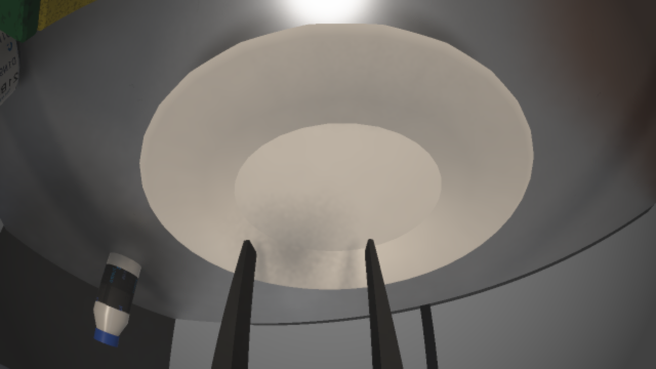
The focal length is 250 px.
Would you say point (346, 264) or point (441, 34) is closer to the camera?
point (441, 34)

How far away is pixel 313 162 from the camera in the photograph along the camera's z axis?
104 millimetres

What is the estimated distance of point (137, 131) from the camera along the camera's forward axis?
91 millimetres

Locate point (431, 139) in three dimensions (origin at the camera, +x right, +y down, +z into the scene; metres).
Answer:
(0.040, -0.017, 0.092)

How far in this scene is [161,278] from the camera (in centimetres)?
26.5

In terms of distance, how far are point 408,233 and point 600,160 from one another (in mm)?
156

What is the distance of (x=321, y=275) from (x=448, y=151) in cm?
13.1

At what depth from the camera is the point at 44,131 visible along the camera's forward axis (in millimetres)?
81

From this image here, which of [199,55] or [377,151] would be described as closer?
[199,55]

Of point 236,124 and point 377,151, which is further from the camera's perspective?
point 377,151

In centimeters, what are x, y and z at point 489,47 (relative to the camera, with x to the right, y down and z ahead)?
(5.5, -4.7, 6.6)

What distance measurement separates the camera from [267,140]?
94 millimetres

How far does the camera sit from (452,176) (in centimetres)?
10.9

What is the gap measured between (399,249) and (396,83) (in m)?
0.125

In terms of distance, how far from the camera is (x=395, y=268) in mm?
174

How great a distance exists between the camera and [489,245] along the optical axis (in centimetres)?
19.0

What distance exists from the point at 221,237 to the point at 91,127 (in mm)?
97
